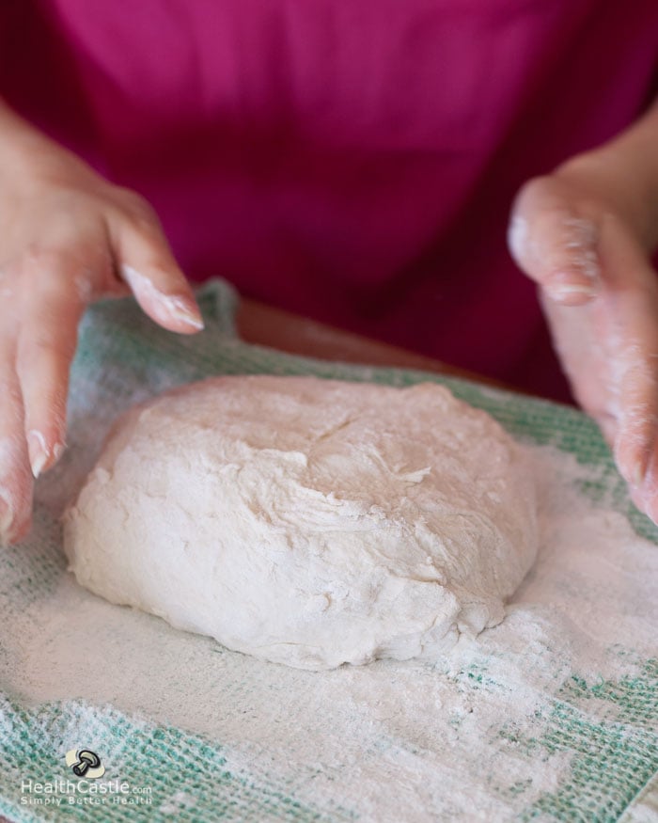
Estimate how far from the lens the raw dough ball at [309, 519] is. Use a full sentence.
From the viewpoint of this photo, the raw dough ball at [309, 519] is 571 mm away.
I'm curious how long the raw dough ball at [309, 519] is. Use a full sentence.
In the real world, the longest dimension of the raw dough ball at [309, 519] is about 190 mm.
